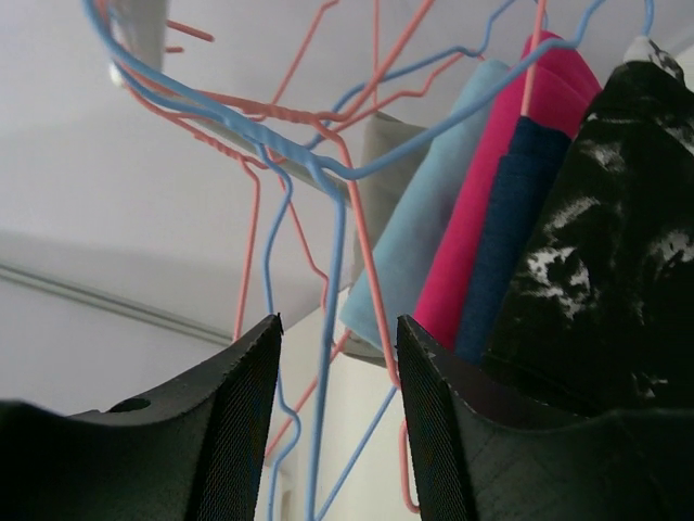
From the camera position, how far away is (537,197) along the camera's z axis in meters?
0.242

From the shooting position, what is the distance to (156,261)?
0.839 metres

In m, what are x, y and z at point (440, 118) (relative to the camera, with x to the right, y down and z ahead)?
(0.129, -0.200, 0.583)

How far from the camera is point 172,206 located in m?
0.722

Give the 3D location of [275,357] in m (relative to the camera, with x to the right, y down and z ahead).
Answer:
(-0.023, 0.030, 0.137)

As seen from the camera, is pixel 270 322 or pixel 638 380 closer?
pixel 270 322

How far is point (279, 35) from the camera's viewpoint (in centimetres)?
50.0

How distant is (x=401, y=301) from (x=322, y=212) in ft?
1.424

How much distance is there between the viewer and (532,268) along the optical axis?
20.5 centimetres

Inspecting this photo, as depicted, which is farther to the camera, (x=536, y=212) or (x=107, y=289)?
(x=107, y=289)

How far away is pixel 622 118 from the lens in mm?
212

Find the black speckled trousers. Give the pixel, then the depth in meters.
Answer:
(607, 270), 0.198 meters

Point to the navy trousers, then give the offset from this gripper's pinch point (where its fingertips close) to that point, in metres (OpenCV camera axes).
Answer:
[501, 239], offset (0.092, -0.034, 0.095)

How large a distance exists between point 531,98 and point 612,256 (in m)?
0.118

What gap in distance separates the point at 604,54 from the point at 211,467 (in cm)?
61.7

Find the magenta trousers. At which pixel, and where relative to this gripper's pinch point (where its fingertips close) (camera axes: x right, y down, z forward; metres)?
(475, 201), offset (0.087, -0.061, 0.126)

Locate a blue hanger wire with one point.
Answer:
[331, 326]

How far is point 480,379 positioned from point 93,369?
0.976 metres

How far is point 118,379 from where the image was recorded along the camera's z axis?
0.895 metres

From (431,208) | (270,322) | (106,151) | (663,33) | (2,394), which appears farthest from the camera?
(2,394)

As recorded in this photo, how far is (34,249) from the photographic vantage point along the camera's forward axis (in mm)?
809
